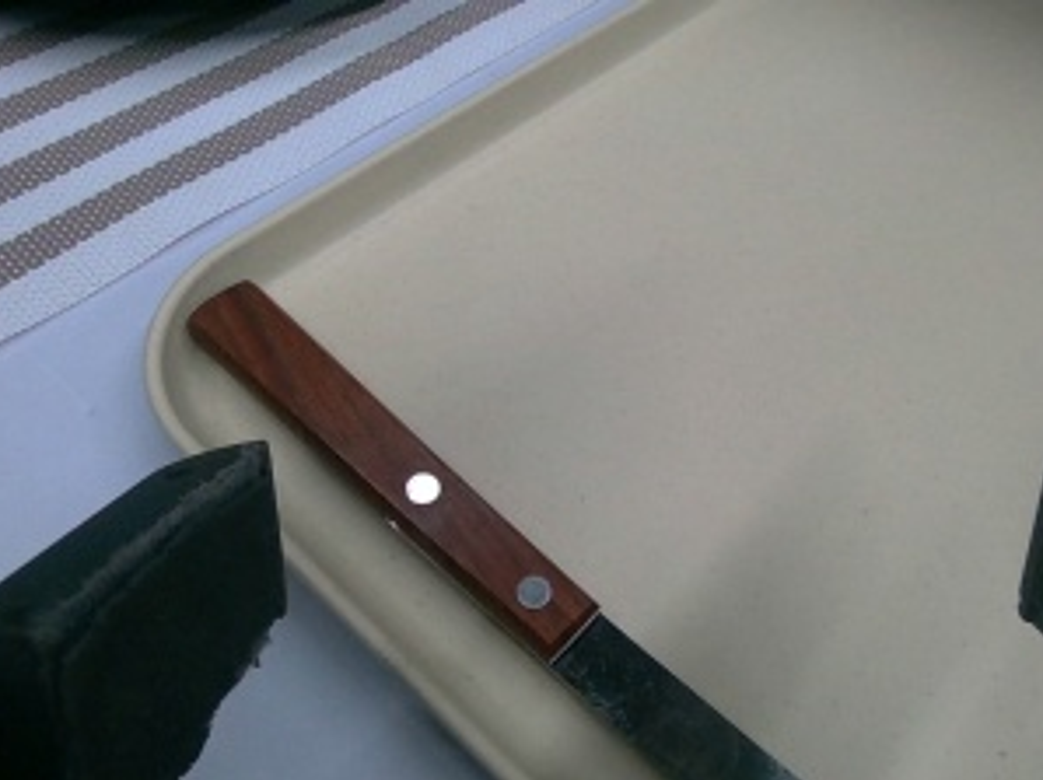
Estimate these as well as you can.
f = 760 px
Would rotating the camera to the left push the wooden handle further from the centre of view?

no

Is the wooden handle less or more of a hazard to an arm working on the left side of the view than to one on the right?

more

